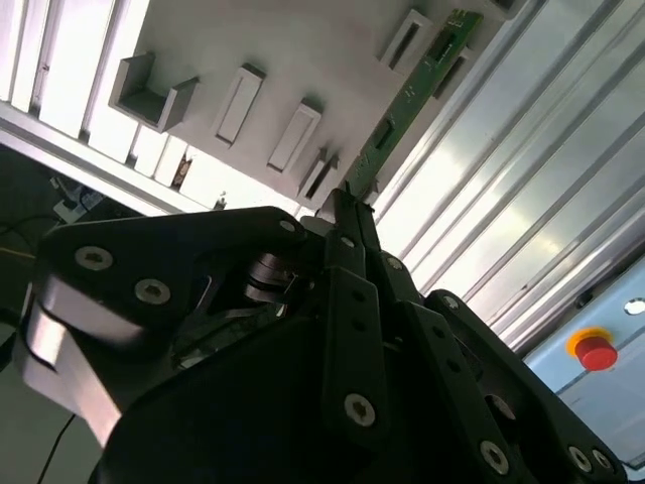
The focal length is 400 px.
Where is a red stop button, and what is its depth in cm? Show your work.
Pixel: (596, 352)
Edge pixels: (584, 329), (598, 370)
Span in the image = √((598 − 584)² + (370 − 329)²) = 43 px
Physical span ≈ 3.5 cm
Distance = focal length × physical span / span in the image = 400 × 3.5 / 43 = 32.6 cm
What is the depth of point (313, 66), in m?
0.28
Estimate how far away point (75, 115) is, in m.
0.31
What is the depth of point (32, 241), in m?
1.36
